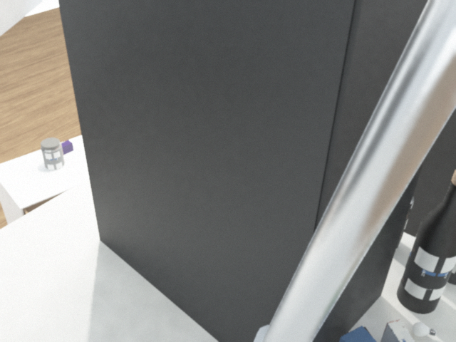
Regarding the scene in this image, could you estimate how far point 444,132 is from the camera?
129.8 cm

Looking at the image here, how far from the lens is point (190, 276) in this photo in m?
0.842

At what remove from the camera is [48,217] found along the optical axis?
1120 mm

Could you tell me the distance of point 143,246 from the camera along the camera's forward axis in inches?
36.37

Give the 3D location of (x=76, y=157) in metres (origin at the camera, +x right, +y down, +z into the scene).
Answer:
(-0.628, -0.055, 2.050)

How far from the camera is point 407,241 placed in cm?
108.8

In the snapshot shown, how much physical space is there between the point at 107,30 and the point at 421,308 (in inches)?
28.94

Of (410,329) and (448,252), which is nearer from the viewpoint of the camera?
(448,252)

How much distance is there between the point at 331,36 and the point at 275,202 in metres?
0.225

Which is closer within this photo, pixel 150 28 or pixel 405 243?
pixel 150 28

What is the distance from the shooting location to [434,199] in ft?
4.613

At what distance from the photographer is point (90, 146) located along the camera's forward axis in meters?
0.901

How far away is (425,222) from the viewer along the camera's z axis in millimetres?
847

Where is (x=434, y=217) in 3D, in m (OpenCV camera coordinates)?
(0.347, 0.079, 0.832)

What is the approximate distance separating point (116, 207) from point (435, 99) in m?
0.691

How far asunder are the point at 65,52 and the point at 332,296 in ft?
13.539

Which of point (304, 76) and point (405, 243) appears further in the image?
point (405, 243)
